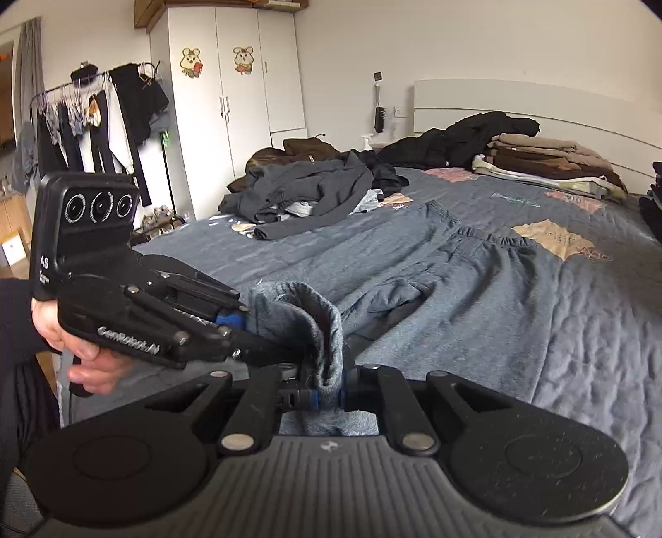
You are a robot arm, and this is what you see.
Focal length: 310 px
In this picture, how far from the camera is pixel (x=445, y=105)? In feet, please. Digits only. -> 5.0
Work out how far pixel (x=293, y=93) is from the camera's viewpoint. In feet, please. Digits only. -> 7.5
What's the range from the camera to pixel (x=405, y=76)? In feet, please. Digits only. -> 5.5
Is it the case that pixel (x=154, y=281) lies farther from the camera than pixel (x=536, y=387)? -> No
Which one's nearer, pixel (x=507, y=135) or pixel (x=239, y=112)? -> pixel (x=507, y=135)
